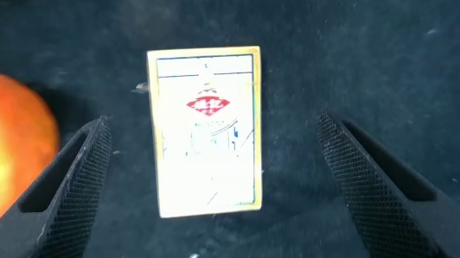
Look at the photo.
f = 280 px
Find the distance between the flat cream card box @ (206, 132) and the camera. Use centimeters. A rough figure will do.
16
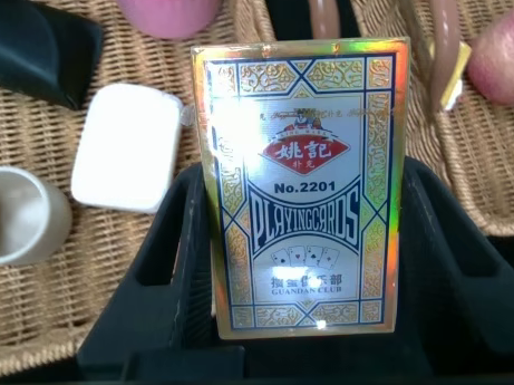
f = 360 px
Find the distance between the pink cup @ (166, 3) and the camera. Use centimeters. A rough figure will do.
24
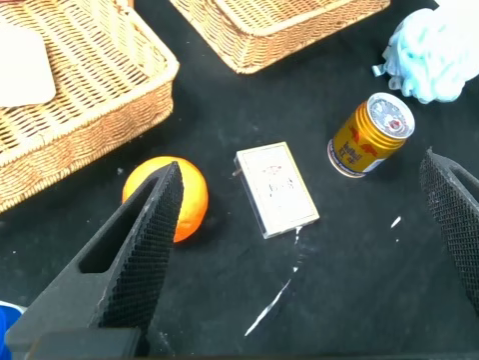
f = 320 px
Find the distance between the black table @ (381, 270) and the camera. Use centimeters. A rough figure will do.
36
